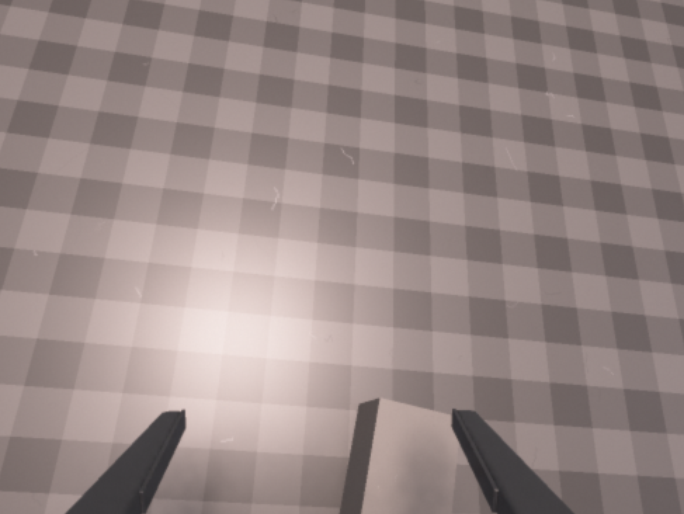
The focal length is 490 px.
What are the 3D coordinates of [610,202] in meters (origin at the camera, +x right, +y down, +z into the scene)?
(0.165, -0.033, 0.308)

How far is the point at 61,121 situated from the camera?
256mm

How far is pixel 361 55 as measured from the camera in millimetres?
312

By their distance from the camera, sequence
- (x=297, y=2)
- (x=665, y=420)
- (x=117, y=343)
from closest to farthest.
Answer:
(x=117, y=343), (x=665, y=420), (x=297, y=2)

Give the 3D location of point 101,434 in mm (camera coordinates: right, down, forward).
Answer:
(-105, 78, 210)

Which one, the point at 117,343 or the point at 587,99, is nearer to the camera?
the point at 117,343

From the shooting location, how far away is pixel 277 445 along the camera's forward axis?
22.3 centimetres

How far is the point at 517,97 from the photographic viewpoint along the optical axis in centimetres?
32.4

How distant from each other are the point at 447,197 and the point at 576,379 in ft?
0.392

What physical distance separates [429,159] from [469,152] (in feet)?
0.090

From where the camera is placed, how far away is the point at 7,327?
0.217 meters

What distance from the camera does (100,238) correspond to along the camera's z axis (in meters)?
0.239

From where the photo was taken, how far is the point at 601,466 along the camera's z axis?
249 mm

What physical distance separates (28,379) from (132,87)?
16.4 centimetres

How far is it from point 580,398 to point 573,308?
4.8 centimetres

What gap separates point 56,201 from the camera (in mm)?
241
